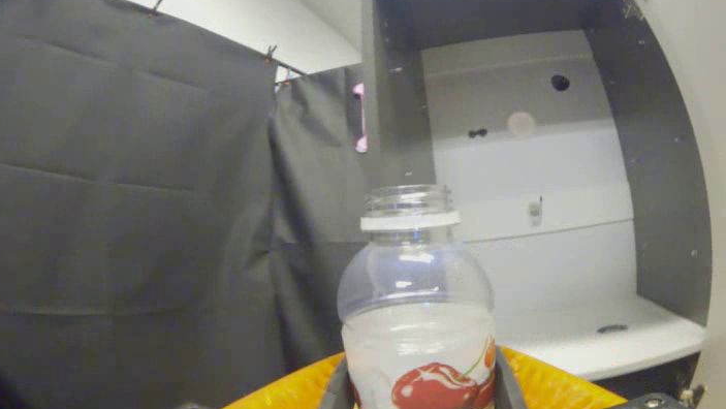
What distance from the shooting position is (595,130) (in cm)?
49.6

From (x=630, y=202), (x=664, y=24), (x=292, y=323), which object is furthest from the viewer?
(x=292, y=323)

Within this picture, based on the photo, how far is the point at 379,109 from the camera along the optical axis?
1.108 feet

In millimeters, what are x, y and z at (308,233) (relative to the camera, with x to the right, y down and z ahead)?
(-187, 114, 1105)

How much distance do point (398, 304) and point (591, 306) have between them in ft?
1.821

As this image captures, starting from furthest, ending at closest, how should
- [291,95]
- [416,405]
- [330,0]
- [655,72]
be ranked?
[330,0] > [291,95] > [655,72] > [416,405]

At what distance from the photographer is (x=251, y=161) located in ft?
3.786

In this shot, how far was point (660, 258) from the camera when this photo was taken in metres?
0.353

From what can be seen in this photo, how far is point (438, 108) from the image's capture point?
615 mm

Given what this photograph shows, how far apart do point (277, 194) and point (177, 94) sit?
0.545m

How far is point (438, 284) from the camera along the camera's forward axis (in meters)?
0.110

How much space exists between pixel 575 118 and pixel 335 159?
2.791 feet

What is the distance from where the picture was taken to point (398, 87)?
1.375ft

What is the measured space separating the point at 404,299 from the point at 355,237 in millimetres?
970

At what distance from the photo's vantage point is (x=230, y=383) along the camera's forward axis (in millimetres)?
831

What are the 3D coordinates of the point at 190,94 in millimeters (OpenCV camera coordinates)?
(-612, -409, 975)

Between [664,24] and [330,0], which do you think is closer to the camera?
[664,24]

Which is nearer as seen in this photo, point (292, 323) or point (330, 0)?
point (292, 323)

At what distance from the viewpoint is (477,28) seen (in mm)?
529

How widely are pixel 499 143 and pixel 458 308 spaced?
538 mm

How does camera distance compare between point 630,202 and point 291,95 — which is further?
point 291,95

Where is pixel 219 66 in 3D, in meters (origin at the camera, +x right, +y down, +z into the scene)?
(-0.581, -0.586, 1.100)

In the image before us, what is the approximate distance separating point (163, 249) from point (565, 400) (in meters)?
0.982
